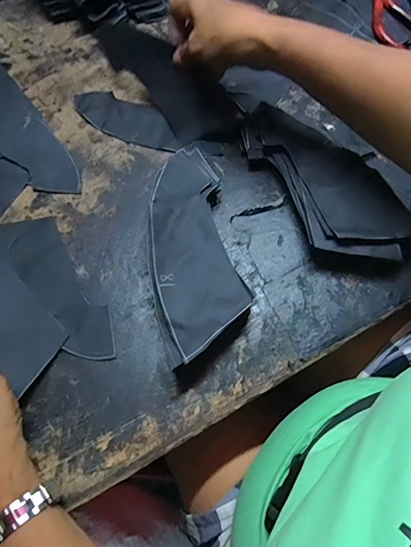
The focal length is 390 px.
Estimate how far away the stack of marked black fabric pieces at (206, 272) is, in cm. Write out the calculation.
Edges: (166, 163), (215, 339)
Real size: about 16.8 cm
Size in the image = sqrt((215 - 166)^2 + (339 - 163)^2) = 183 px
Depth = focal length * real size / size in the image = 390 * 16.8 / 183 = 35.8 cm
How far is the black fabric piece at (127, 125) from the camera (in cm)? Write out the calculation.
Edges: (74, 103), (174, 134)
Real size: about 12.0 cm
Size in the image = sqrt((174 - 74)^2 + (134 - 103)^2) = 105 px
Depth = focal length * real size / size in the image = 390 * 12.0 / 105 = 44.6 cm
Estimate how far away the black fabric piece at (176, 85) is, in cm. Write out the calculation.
Edges: (118, 23), (221, 140)
Real size: about 17.1 cm
Size in the image = sqrt((221 - 118)^2 + (140 - 23)^2) = 156 px
Depth = focal length * real size / size in the image = 390 * 17.1 / 156 = 42.8 cm
